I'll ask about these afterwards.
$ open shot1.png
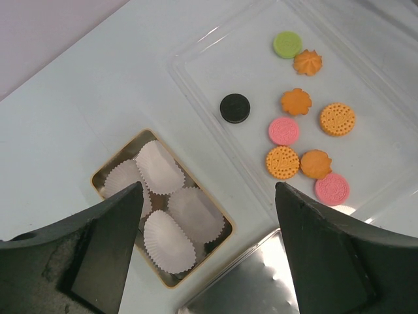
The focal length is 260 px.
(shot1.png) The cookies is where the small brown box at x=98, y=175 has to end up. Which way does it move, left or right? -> right
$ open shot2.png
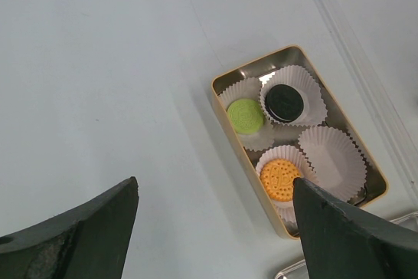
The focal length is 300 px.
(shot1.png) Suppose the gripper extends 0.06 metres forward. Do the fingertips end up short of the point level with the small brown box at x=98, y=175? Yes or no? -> Yes.
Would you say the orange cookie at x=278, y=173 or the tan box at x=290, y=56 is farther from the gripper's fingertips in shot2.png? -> tan box
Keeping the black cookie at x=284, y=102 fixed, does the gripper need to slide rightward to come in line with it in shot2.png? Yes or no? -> Yes.
